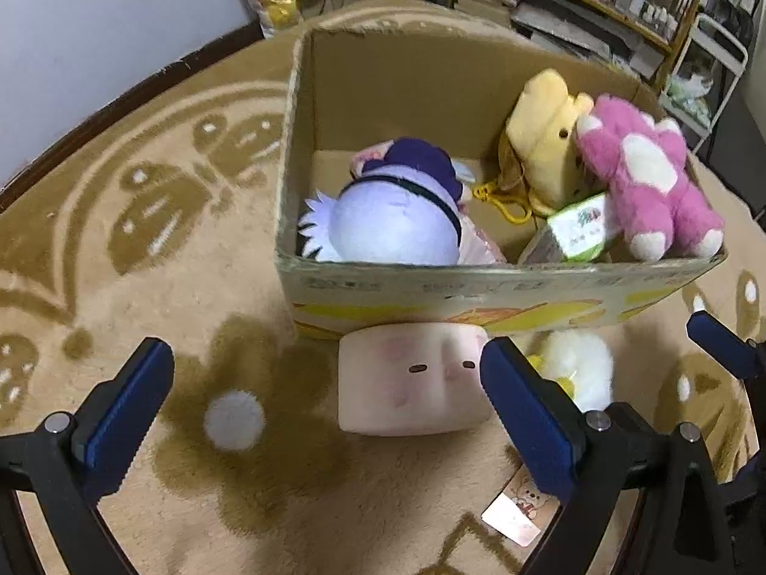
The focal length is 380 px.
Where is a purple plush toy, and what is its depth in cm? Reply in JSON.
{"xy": [395, 213], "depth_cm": 16.8}
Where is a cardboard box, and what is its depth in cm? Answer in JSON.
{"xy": [364, 86], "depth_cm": 22.5}
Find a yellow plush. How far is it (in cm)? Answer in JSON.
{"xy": [545, 116], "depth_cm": 19.5}
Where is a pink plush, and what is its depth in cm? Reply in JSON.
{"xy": [640, 155], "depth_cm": 14.9}
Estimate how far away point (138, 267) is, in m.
0.237
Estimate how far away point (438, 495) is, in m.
0.167
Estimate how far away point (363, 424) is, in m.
0.156
